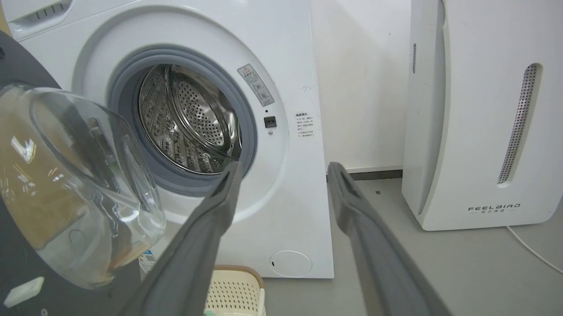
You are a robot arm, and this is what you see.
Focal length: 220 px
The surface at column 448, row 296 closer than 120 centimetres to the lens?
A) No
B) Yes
B
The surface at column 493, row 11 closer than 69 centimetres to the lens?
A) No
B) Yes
B
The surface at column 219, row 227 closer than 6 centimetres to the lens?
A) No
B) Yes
A
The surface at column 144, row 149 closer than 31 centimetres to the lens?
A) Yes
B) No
B
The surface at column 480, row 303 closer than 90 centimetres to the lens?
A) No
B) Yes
B
